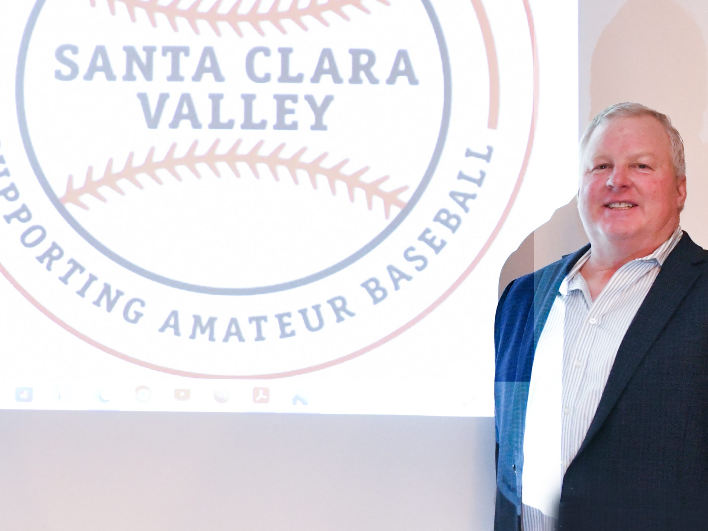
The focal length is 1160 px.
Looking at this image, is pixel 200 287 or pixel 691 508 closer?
pixel 691 508

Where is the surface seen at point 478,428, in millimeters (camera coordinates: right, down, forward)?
(234, 314, 2255)

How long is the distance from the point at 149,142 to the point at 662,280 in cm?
98

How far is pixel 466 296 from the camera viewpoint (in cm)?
230

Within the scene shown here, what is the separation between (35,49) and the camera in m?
2.25

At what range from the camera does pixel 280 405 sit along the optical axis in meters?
2.21

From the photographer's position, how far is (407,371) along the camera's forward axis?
2.25 meters

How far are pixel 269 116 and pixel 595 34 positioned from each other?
2.17 ft

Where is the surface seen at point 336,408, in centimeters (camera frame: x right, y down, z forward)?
(-4, 27, 222)

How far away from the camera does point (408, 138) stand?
232 centimetres

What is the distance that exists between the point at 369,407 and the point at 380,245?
12.4 inches

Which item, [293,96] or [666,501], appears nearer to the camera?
[666,501]

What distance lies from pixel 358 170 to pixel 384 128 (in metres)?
0.10

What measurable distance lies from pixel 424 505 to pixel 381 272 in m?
0.45

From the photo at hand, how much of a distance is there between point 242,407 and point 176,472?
0.58ft

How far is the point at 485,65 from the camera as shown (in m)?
2.36

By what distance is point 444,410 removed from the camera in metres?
2.25

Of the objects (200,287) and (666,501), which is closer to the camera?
(666,501)

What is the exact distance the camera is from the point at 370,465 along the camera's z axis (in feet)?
7.26

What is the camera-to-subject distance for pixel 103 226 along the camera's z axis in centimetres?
222

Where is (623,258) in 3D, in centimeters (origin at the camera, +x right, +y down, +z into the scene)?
(46, -1, 207)
